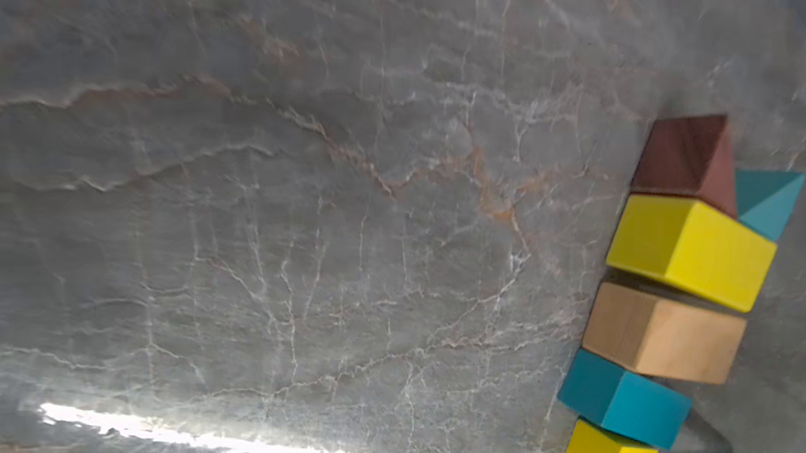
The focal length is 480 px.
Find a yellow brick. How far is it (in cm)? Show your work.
Position in the image: (677, 242)
Edges: (620, 221), (766, 272)
Apparent size = sqrt((766 - 620)^2 + (272 - 221)^2) = 155 px
Real size: about 6.5 cm
Depth = focal length * real size / apparent size = 480 * 6.5 / 155 = 20.1 cm
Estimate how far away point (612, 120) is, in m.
0.195
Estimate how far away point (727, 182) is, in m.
0.186
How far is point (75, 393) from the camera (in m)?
0.145
